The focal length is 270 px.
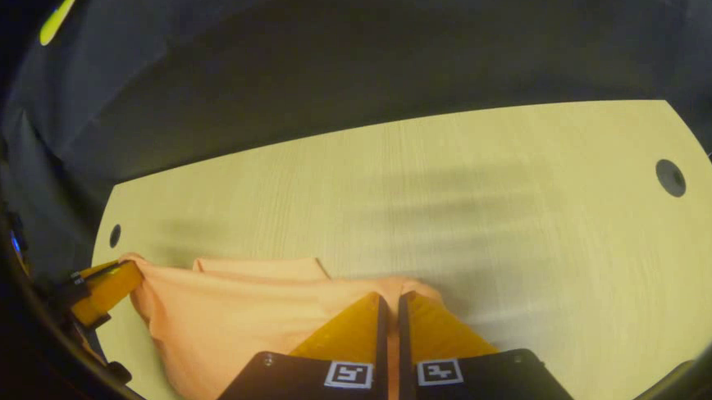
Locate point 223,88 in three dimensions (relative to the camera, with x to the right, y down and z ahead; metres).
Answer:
(-0.169, -0.149, 0.267)

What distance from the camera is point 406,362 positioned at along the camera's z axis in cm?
7.8

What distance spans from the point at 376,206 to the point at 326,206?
5.5 cm

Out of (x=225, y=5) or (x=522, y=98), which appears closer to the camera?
(x=225, y=5)

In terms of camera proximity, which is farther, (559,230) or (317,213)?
(317,213)

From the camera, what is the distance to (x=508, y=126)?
0.281 metres

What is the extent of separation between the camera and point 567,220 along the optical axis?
19.9cm

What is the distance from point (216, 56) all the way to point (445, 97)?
283 mm

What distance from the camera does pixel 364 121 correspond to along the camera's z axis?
13.14 inches

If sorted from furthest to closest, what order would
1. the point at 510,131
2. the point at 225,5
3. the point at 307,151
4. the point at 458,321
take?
the point at 307,151 > the point at 510,131 > the point at 225,5 > the point at 458,321

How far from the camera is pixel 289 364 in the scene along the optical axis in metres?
0.071

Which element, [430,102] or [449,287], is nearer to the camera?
[449,287]

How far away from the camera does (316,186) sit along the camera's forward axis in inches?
12.06

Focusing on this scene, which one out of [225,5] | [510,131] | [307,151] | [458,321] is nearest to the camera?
[458,321]

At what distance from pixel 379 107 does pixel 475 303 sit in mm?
272

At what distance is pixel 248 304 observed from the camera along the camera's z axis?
229 mm

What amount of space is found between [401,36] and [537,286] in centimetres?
30.3

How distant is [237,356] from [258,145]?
1.051 ft

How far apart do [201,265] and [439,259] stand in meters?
0.272

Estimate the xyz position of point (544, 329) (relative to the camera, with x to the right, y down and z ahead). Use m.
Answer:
(0.152, 0.132, 0.154)

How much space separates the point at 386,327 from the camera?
0.352 feet

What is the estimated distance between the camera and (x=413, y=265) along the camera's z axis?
22.6cm

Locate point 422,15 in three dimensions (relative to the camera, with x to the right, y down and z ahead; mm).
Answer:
(58, -202, 190)
